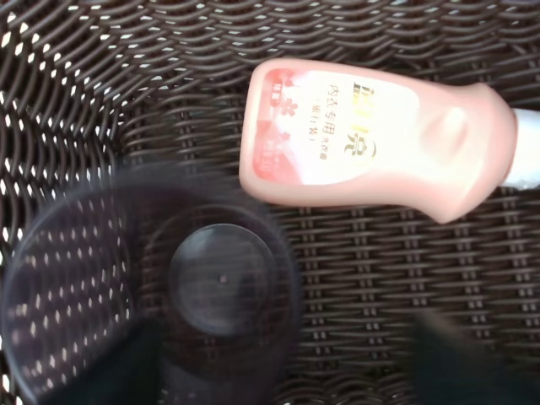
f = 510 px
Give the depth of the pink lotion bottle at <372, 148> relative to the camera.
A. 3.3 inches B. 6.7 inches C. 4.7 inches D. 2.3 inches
B.
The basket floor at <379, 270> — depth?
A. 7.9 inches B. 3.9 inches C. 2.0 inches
A.
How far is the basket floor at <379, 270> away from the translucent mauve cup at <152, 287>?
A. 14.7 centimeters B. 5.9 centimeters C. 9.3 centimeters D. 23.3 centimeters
C.
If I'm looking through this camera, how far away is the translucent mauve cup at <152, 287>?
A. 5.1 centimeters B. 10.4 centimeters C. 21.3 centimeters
C.
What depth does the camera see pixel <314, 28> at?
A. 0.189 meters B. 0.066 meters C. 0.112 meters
A.
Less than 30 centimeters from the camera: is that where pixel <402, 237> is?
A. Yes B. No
A.
